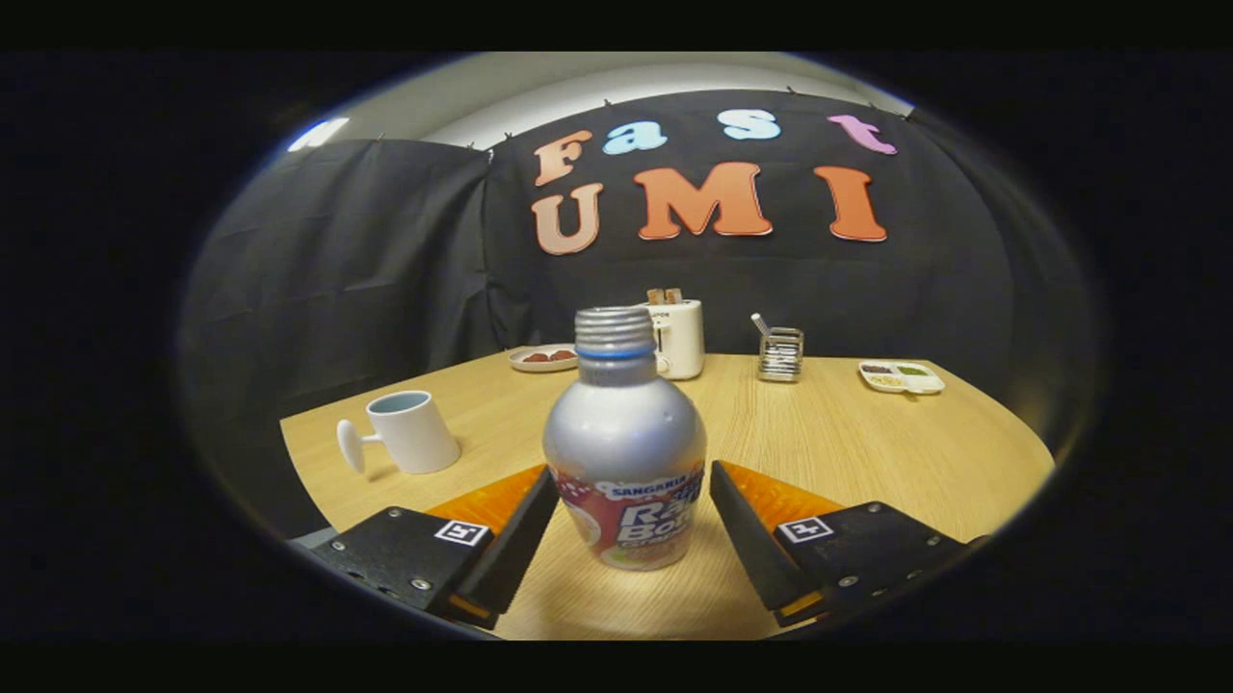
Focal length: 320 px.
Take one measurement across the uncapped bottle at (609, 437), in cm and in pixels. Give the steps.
True size ~ 6.2 cm
Endpoints: (544, 434), (705, 442)
Size in the image = sqrt((705 - 544)**2 + (442 - 434)**2) = 161 px
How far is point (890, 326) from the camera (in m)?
0.606
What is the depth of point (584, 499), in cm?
11.2
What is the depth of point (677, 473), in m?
0.109
